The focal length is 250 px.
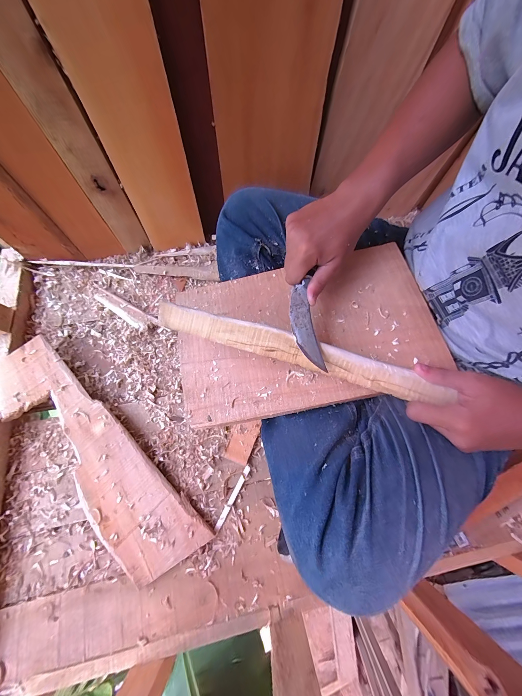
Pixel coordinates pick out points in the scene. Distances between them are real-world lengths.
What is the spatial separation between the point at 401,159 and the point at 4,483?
28.36 inches

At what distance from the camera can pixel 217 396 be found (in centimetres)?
31.2

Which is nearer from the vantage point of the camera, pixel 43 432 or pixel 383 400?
pixel 383 400

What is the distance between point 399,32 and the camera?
33.0 cm

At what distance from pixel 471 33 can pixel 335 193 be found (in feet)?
0.560

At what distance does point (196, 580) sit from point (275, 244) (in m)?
0.530

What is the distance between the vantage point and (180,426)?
0.465m

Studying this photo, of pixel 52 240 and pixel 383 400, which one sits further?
pixel 52 240

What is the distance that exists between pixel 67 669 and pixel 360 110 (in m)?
0.937

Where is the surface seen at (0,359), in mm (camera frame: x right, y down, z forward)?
(-472, 22, 457)

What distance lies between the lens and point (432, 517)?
24.1 centimetres

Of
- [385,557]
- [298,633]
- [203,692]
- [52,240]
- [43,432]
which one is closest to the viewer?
[385,557]

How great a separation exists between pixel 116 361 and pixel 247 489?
0.348 meters

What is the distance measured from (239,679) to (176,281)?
1.047m

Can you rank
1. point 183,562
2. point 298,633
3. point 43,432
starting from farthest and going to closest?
point 43,432 → point 183,562 → point 298,633

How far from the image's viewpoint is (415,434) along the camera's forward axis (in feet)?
0.899

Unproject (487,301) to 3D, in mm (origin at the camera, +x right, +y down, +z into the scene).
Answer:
(217, -44, 242)

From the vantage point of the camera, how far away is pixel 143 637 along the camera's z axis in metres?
0.366

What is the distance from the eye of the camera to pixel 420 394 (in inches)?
10.91

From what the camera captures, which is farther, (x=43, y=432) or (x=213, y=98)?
(x=43, y=432)

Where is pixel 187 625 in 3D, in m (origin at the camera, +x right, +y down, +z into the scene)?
(-0.108, 0.409, 0.373)

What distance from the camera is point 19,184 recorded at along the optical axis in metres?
0.393

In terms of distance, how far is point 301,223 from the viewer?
11.31 inches
